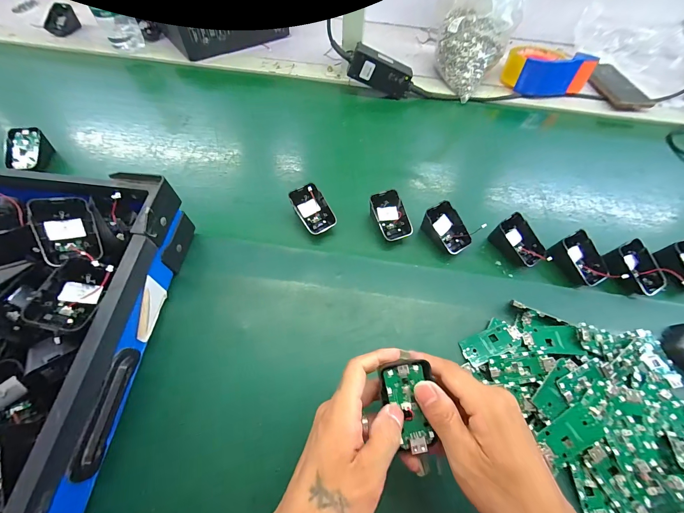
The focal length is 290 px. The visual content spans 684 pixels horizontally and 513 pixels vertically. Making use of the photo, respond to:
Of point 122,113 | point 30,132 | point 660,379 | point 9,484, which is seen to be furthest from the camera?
point 122,113

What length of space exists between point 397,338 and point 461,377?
0.380ft

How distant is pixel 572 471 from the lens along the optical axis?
28.6 centimetres

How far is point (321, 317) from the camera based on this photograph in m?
0.356

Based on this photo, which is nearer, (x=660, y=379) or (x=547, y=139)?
(x=660, y=379)

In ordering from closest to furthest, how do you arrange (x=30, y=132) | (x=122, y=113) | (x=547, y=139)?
(x=30, y=132) < (x=122, y=113) < (x=547, y=139)

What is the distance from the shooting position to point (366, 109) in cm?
61.0

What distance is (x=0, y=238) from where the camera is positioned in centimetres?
29.8

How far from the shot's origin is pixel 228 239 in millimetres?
401

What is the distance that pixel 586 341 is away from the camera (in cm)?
31.4

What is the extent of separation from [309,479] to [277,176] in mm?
401

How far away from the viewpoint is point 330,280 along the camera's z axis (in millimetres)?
372

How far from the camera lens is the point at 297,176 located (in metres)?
0.479

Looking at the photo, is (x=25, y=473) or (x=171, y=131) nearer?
(x=25, y=473)

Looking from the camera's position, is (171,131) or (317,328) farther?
(171,131)

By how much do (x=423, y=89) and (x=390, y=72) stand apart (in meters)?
0.078

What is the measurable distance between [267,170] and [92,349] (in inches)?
12.90

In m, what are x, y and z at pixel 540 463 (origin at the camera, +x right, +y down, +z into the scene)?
(0.139, 0.145, 0.206)

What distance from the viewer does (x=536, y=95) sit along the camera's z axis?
597 millimetres

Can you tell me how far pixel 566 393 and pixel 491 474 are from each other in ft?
0.533

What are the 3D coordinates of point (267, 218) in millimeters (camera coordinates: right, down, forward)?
(-111, -57, 432)

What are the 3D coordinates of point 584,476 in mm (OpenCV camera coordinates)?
(234, 213, 283)

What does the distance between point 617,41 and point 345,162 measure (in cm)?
68.1
